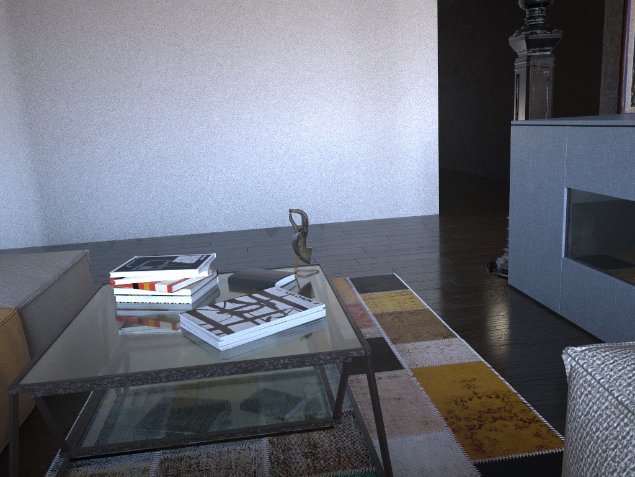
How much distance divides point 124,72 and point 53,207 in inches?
49.2

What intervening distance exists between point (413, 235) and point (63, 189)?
285cm

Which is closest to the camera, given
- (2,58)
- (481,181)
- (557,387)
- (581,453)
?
(581,453)

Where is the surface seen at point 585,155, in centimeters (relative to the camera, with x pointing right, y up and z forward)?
(103, 33, 212)

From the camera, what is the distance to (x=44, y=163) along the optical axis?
4438 millimetres

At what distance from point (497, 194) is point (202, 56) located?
335cm

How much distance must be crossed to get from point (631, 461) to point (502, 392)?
4.50ft

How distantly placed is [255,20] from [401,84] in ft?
4.31

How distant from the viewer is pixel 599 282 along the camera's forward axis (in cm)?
209

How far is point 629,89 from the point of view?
4.90m

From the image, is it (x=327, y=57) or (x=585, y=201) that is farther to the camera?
(x=327, y=57)

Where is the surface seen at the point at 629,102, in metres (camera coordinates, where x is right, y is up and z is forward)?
(2.79, 1.25, 4.93)

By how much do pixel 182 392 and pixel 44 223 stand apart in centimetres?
361

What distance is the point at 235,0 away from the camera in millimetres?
4370

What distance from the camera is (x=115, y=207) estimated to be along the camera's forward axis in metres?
4.59

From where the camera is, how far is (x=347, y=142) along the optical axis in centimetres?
473

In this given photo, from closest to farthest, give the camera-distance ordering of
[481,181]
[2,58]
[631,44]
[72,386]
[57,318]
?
[72,386] < [57,318] < [2,58] < [631,44] < [481,181]

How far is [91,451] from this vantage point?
122cm

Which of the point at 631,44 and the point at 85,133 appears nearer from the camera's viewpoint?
the point at 85,133

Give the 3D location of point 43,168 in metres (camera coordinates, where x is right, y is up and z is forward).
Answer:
(-2.21, 0.59, 4.45)

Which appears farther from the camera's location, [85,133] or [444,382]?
[85,133]

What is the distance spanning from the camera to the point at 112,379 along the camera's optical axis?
1.14m

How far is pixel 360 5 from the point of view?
4505 mm
